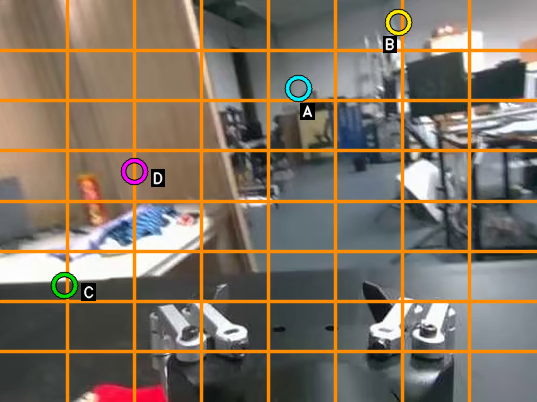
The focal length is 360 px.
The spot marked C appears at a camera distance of 0.83 m.
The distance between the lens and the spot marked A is 7.51 m.
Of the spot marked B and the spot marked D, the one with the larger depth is the spot marked B.
